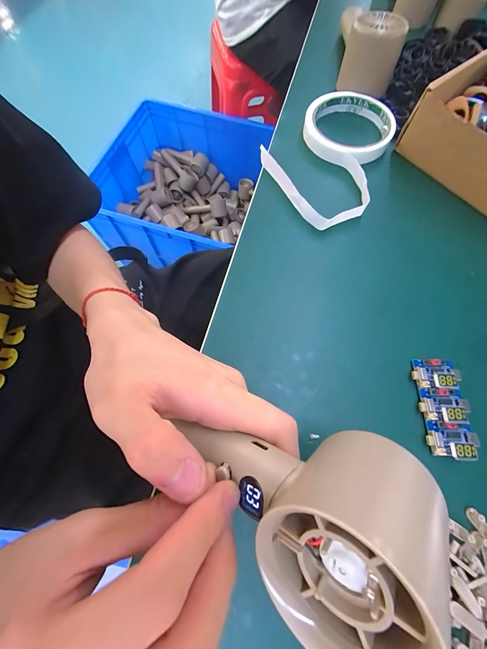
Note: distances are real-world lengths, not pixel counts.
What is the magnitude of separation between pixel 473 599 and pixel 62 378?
393 mm

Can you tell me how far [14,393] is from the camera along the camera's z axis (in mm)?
293

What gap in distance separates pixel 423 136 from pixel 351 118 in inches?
3.80

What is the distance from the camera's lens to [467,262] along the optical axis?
236 mm

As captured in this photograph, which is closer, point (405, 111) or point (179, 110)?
point (405, 111)

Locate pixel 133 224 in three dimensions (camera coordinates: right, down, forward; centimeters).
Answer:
(-29.6, -27.1, 71.6)

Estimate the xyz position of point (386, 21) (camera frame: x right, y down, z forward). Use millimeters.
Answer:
(143, -304, 258)

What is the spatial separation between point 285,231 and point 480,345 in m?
0.20

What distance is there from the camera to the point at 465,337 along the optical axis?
0.689 ft

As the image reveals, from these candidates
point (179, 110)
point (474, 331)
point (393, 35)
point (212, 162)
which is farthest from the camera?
point (212, 162)

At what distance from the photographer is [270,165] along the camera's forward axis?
26.2cm

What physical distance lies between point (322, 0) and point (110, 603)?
29.01 inches

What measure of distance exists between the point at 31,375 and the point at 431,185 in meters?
0.48

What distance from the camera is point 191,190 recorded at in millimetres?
965

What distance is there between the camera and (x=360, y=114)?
296 millimetres

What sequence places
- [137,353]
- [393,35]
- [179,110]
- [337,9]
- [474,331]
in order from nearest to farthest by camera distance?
[137,353] → [474,331] → [393,35] → [337,9] → [179,110]

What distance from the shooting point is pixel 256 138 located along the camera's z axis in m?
0.83

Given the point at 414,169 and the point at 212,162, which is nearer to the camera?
the point at 414,169

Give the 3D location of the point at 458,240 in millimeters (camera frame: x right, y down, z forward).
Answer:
(201, -79, 245)

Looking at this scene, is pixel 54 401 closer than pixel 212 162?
Yes

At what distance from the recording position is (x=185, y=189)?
0.95 meters

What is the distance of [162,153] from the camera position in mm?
912

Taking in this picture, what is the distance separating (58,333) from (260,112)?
1123 mm
